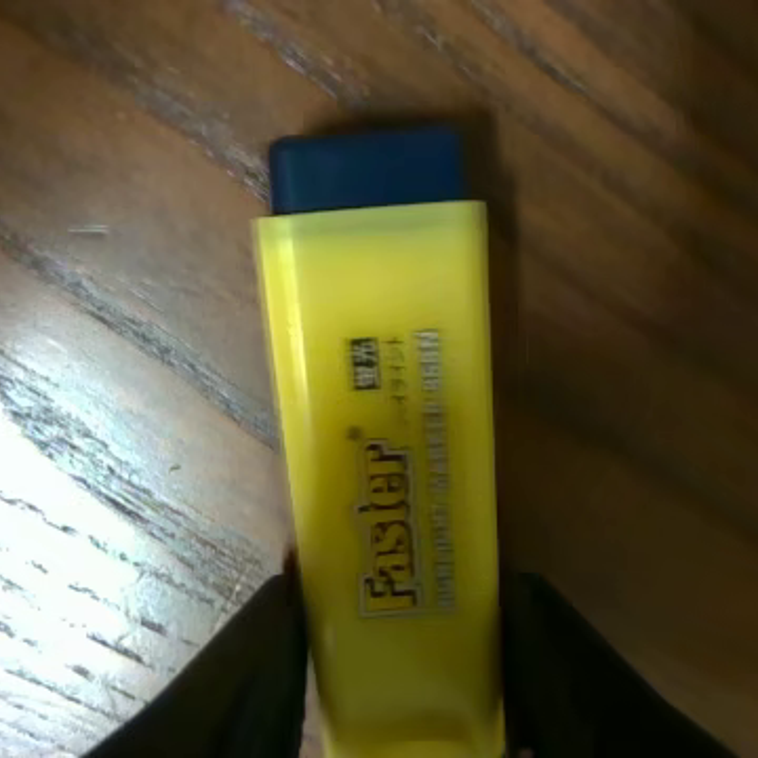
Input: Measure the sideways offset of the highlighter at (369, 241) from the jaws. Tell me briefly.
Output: 0.3 cm to the left, approximately.
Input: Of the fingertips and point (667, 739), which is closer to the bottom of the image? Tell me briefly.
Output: Point (667, 739) is closer to the bottom edge than the fingertips.
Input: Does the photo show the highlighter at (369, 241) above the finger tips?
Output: Yes.
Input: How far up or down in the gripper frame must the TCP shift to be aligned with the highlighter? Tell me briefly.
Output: 5.4 cm up in the tool frame.
